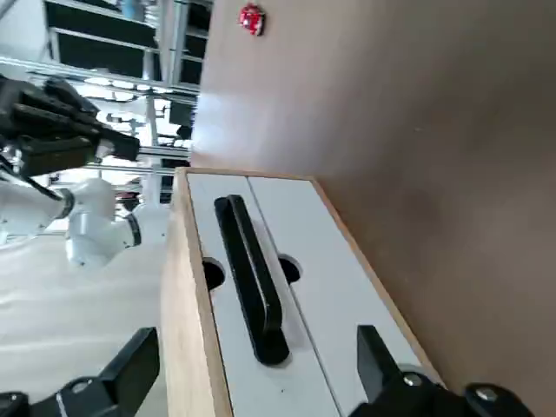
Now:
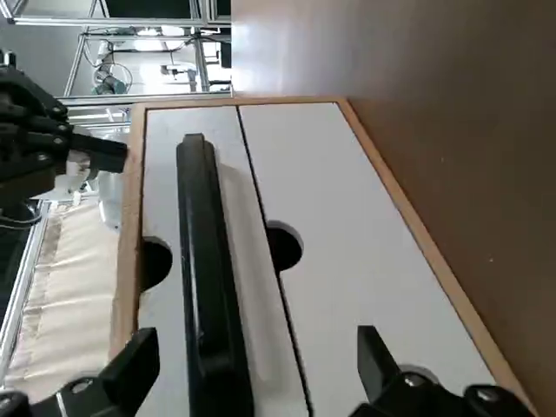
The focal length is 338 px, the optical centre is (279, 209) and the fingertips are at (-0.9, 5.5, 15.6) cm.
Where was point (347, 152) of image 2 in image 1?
[320, 214]
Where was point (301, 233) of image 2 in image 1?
[299, 262]
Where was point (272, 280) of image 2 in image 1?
[286, 286]
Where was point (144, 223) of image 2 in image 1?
[203, 248]
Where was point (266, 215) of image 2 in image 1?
[277, 250]
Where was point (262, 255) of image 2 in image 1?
[279, 272]
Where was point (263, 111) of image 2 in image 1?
[265, 182]
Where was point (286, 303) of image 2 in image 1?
[296, 300]
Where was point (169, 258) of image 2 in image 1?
[220, 271]
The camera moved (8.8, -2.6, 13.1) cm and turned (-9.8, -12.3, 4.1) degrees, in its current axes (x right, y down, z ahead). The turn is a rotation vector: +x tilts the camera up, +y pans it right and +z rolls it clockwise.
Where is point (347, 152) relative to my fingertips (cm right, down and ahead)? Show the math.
In image 1: (320, 214)
Lens distortion: small
Corrected for the turn = (320, 214) rotated by (9.8, 12.3, -4.1) degrees = (396, 148)
Disparity in x = 396 - 347 = 49 px
Pixels from centre = 396 - 279 = 117 px
Depth = (focal length · move right - pixels from centre · move ahead) / disparity = (338 · 8.8 - 117 · 13.1) / 49 = (2974.4 - 1532.7) / 49 = 1441.7 / 49 = 29.4 cm
Right of the camera = (x - centre x) · depth / focal length = (347 - 279) · 29.4 / 338 = 5.9 cm
Down from the camera = (y - centre y) · depth / focal length = (152 - 209) · 29.4 / 338 = -5.0 cm
Offset = (right, down, depth) - fingertips = (5.9, -5.0, 29.4) - (-0.9, 5.5, 15.6) = (6.8, -10.5, 13.8) cm
Is that point where the fingertips would close? no
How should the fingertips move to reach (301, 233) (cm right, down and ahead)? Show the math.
In image 1: (299, 262)
Lens distortion: small
Corrected for the turn = (299, 262) rotated by (9.8, 12.3, -4.1) degrees = (375, 200)
Disparity in x = 375 - 301 = 74 px
Pixels from centre = 375 - 279 = 96 px
Depth = (focal length · move right - pixels from centre · move ahead) / disparity = (338 · 8.8 - 96 · 13.1) / 74 = (2974.4 - 1257.6) / 74 = 1716.8 / 74 = 23.2 cm
Right of the camera = (x - centre x) · depth / focal length = (301 - 279) · 23.2 / 338 = 1.5 cm
Down from the camera = (y - centre y) · depth / focal length = (233 - 209) · 23.2 / 338 = 1.6 cm
Offset = (right, down, depth) - fingertips = (1.5, 1.6, 23.2) - (-0.9, 5.5, 15.6) = (2.4, -3.9, 7.6) cm
Is that point where the fingertips would close? no
